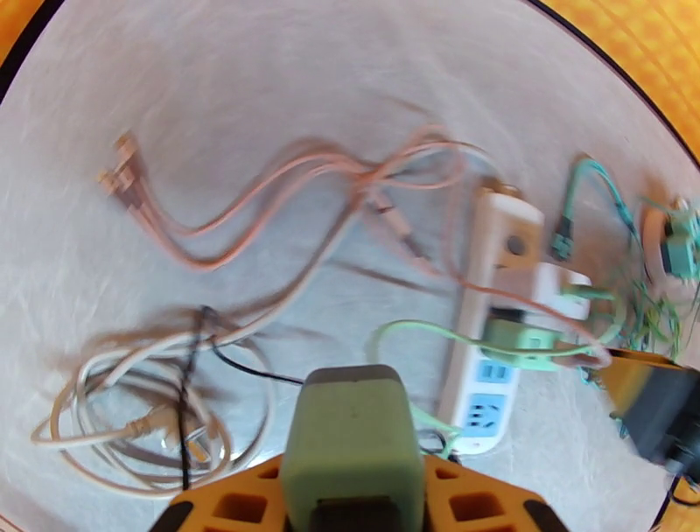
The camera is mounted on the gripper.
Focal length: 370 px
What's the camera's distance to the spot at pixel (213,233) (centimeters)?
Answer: 22.4cm.
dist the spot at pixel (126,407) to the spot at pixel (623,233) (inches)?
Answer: 19.3in.
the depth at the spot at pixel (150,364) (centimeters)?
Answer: 20.8cm.
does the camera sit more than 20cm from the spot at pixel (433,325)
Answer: Yep.
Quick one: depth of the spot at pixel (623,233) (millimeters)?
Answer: 322mm.
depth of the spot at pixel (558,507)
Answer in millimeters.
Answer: 302mm.
